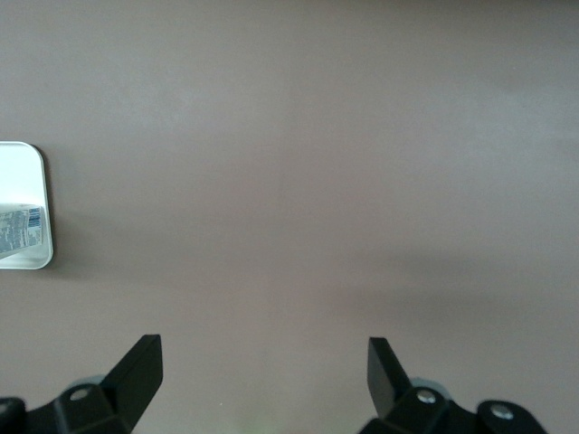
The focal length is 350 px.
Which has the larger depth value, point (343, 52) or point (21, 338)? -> point (21, 338)
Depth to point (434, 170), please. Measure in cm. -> 57.9 cm
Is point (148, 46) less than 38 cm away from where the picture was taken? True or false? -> false
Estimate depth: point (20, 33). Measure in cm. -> 55.6 cm
